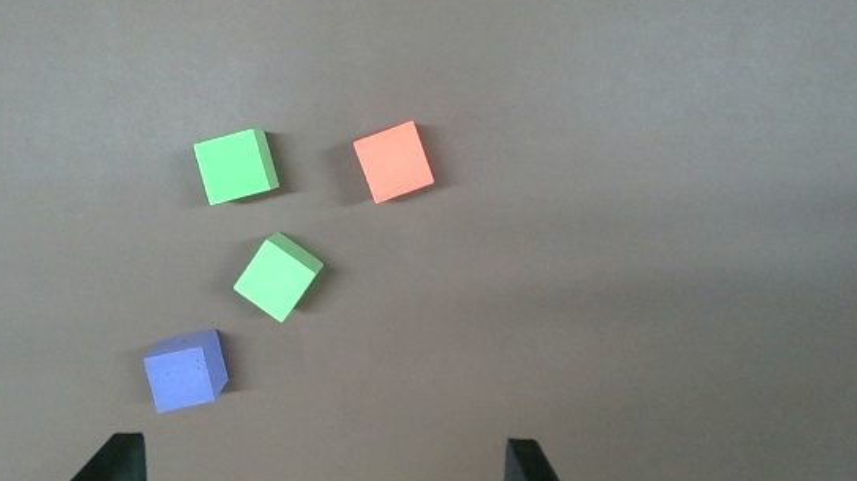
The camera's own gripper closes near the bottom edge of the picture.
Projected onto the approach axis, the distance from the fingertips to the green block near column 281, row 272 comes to 43.4 centimetres.
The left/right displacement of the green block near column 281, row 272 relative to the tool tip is 7.1 centimetres left.
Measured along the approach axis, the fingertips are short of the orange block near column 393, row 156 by 42.6 centimetres.
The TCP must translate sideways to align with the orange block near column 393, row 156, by 3.7 centimetres right.
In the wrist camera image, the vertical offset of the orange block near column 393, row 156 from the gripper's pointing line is 10.3 centimetres up.
